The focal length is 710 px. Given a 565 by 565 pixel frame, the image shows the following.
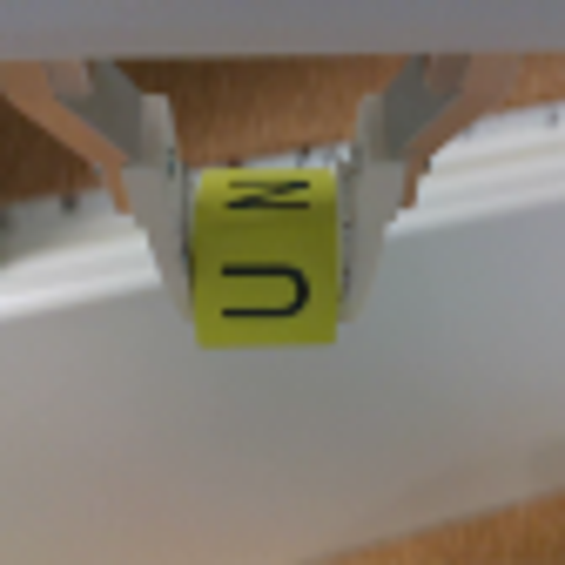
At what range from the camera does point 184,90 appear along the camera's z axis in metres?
0.350

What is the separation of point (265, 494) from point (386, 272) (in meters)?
0.144

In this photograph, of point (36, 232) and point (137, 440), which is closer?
point (36, 232)

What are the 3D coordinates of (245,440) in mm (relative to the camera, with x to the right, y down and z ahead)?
(-20, 71, 318)

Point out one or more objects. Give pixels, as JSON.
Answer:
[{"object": "yellow block", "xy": [272, 258]}]

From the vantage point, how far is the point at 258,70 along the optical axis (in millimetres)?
351

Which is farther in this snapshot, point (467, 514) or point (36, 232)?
point (467, 514)

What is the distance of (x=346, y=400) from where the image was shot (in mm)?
314

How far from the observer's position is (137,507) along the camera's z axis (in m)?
0.335

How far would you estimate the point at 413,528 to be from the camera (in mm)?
406

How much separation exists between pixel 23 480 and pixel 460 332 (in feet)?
0.643

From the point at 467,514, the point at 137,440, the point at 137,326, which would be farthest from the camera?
the point at 467,514

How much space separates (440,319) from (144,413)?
128 millimetres

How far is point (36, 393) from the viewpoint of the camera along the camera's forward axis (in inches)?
10.69

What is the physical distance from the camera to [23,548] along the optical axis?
0.334 m

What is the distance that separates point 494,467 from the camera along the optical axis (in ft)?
1.251

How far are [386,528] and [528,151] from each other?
0.229 meters

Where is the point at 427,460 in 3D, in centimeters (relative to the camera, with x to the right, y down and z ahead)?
(7.0, 9.1, 36.2)
